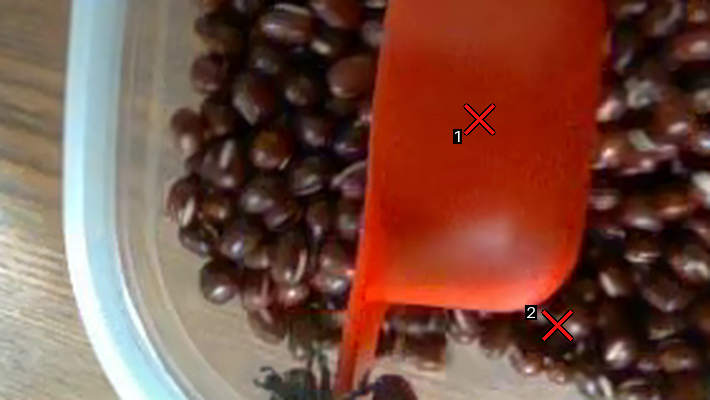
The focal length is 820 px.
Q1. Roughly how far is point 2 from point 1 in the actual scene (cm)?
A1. About 4.8 centimeters.

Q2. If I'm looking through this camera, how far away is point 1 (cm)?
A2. About 9.9 centimeters.

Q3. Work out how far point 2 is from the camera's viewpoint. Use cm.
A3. About 13.2 centimeters.

